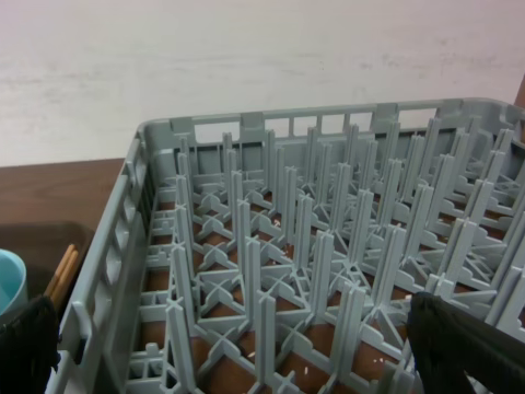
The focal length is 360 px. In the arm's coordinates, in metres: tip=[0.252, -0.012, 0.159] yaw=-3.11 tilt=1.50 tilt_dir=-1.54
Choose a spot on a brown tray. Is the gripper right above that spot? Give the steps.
Brown tray: at (37, 241)
Spot straight below the gripper: below the image
Error right in the image ≈ -0.232 m
Error up in the image ≈ 0.268 m
Image right, in the arm's axes = (cos(yaw), sin(yaw)) = (cos(-3.11), sin(-3.11)) = (-1.000, -0.032)
Image up, in the arm's axes = (-sin(yaw), cos(yaw)) = (0.032, -1.000)
Move = error right * image right + error up * image up = -0.232 * (-1.000, -0.032) + 0.268 * (0.032, -1.000) = (0.241, -0.261) m
Goal = tip + move = (0.252, -0.012) + (0.241, -0.261) = (0.493, -0.273) m
Length of the move = sqrt(0.241^2 + (-0.261)^2) = 0.355 m
Lined up (within 0.02 m)? 0.355 >= 0.02, so no
